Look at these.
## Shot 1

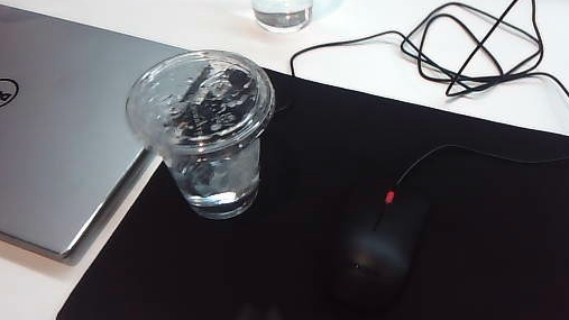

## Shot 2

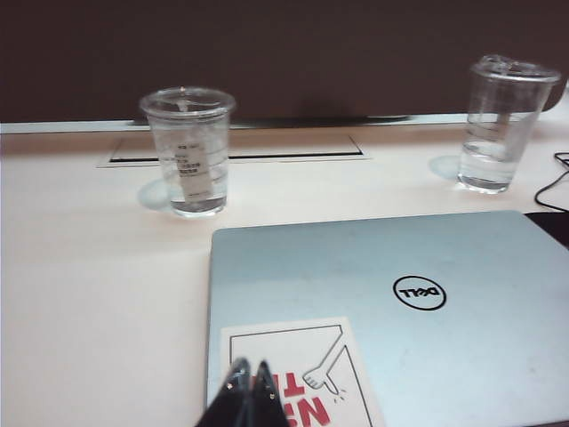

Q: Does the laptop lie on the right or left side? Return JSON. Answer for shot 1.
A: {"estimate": "left"}
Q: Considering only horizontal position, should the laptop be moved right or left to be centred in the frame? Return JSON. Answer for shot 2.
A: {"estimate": "left"}
